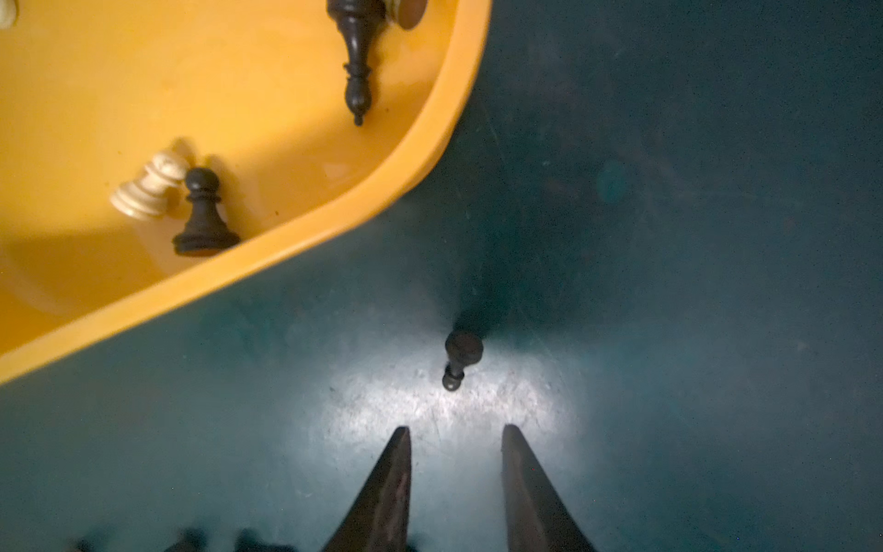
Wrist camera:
> how far is the black pawn at (207, 236) off the gripper line vertically in the hand cam
Roughly is fine.
46 millimeters up
> What's the forward offset of the black pawn at (207, 236) from the fingertips along the tool axis? Roughly is fine.
Approximately 48 millimeters
> Should you shift left or right to be lined up with the black pawn at (207, 236)?
Left
